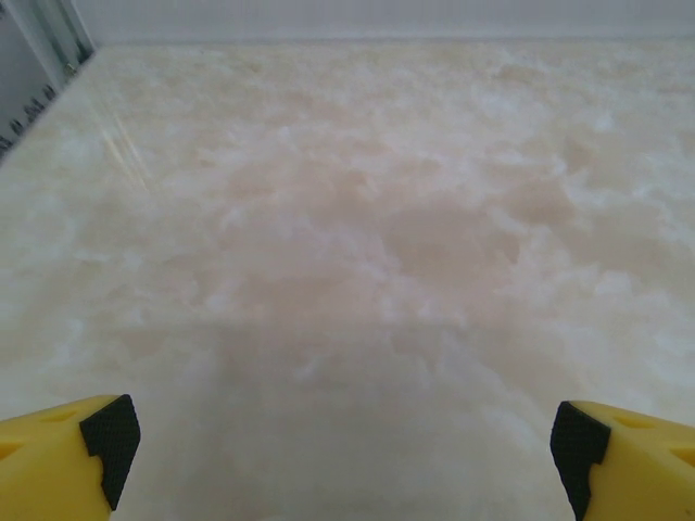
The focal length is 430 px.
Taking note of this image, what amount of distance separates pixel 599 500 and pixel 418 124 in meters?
0.260

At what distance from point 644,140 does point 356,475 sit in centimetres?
27.5

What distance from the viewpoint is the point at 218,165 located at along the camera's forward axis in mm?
279

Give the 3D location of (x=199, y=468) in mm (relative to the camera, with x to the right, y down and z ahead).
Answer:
(-55, 79, 165)

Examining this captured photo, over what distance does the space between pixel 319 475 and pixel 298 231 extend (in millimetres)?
127

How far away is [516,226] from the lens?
23.4 centimetres

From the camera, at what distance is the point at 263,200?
256 millimetres

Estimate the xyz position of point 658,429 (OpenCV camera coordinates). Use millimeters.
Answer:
(57, 29, 75)

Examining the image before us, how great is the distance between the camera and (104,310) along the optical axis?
0.697 feet

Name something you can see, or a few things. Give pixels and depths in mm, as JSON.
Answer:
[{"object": "marble tabletop", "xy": [358, 239], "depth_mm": 234}]

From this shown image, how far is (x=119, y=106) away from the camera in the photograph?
33.0cm

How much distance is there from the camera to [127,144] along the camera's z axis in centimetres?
29.8

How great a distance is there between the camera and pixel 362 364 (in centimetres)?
18.8

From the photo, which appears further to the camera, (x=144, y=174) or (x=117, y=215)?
(x=144, y=174)

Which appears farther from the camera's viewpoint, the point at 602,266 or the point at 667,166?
the point at 667,166

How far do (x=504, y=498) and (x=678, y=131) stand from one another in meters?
0.268

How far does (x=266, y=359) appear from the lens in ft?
0.630

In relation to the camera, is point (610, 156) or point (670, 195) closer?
point (670, 195)
